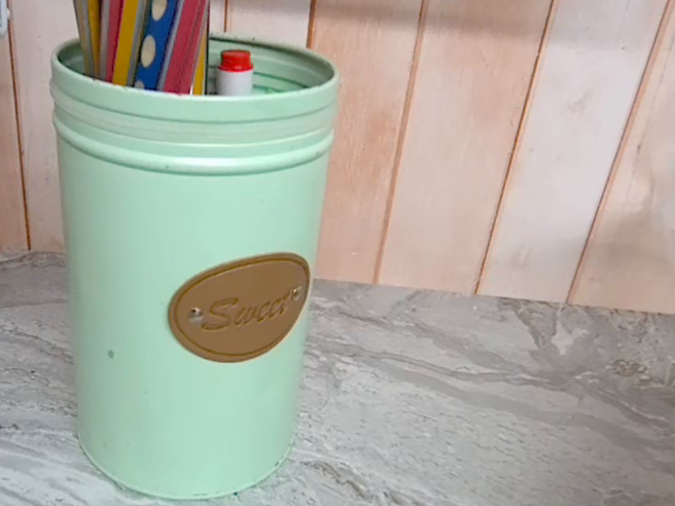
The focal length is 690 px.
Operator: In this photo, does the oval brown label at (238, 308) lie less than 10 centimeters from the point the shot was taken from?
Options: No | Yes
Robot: No
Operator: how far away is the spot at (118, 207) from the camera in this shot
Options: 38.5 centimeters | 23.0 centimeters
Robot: 23.0 centimeters
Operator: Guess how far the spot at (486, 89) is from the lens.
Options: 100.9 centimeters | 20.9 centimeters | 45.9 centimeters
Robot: 45.9 centimeters
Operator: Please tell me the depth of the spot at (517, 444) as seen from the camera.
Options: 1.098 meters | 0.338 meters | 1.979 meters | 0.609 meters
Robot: 0.338 meters
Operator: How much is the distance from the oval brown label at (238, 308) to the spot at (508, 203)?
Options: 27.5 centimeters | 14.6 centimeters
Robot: 27.5 centimeters
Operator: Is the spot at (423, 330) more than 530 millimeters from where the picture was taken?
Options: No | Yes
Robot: No
